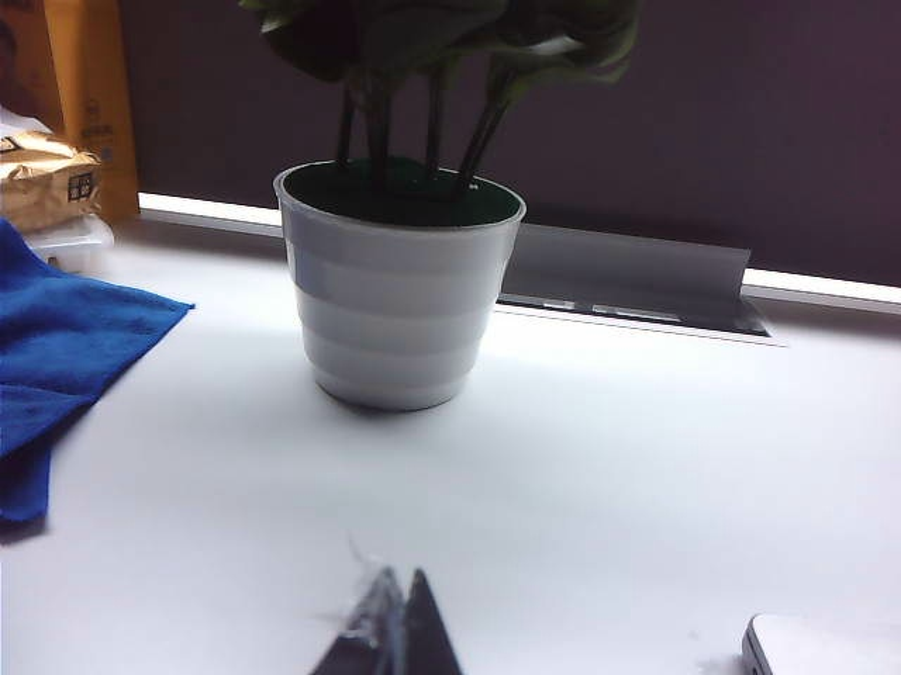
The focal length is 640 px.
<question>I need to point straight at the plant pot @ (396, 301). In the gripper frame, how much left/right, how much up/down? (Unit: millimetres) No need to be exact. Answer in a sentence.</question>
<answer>The sideways and vertical offset from the gripper's axis to the plant pot @ (396, 301) is 32 millimetres to the left and 80 millimetres down.</answer>
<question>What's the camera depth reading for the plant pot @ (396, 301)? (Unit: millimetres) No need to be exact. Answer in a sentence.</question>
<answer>The depth of the plant pot is 367 millimetres.</answer>
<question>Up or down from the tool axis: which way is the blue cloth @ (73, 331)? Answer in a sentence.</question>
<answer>In the tool frame, pointing straight at the blue cloth @ (73, 331) requires the gripper to move down.</answer>
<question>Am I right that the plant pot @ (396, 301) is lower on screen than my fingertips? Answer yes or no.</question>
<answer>No.</answer>
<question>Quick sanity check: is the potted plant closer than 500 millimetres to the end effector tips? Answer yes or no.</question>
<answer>Yes</answer>
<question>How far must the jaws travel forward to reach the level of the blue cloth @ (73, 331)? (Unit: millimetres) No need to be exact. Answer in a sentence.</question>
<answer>In the pointing direction, the distance still to close between the jaws and the blue cloth is 332 millimetres.</answer>
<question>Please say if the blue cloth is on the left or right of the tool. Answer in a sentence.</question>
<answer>To line up with the blue cloth, the gripper must shift left.</answer>
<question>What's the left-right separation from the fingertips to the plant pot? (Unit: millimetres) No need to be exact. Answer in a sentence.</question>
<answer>The arm's lateral step to align the jaws with the plant pot is 32 millimetres to the left.</answer>
